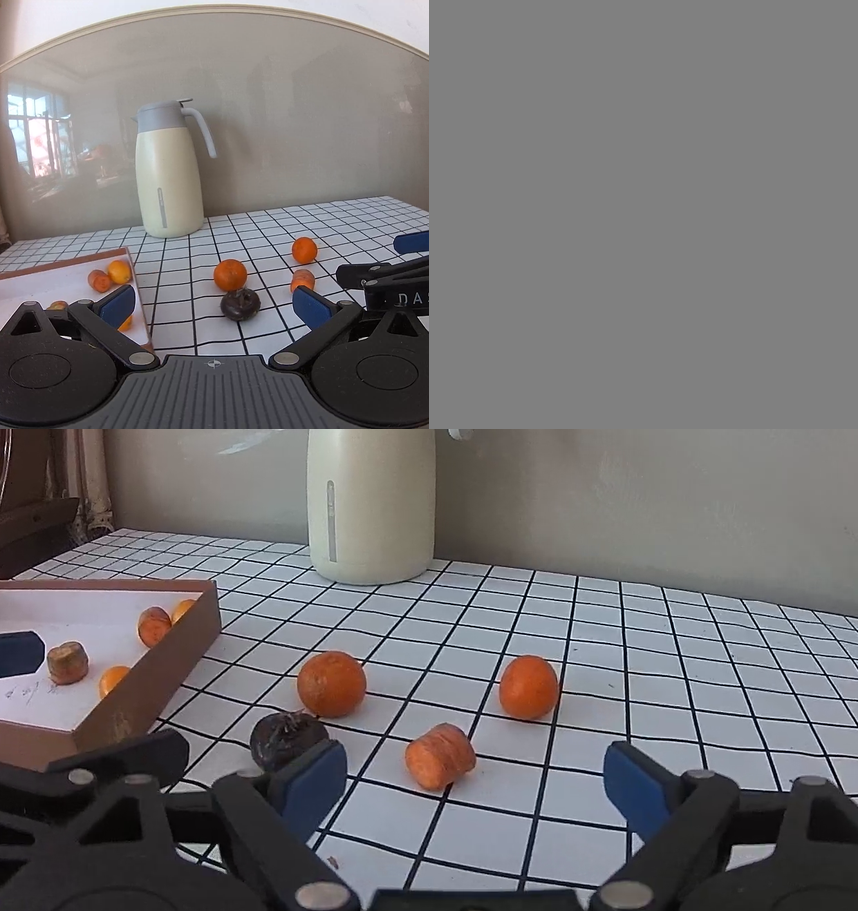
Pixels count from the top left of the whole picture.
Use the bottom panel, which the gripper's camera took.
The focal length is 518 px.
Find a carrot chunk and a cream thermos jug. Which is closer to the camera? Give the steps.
Carrot chunk: pixel (439, 757), depth ≈ 25.1 cm
Cream thermos jug: pixel (375, 449), depth ≈ 45.3 cm
Depths: 25.1 < 45.3
Closer: carrot chunk
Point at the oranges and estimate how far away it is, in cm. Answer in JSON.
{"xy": [331, 683], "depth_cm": 29.6}
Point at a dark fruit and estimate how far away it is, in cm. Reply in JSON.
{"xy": [288, 741], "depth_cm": 24.9}
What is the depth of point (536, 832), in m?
0.234
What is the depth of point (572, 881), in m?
0.206
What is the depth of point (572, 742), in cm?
29.9
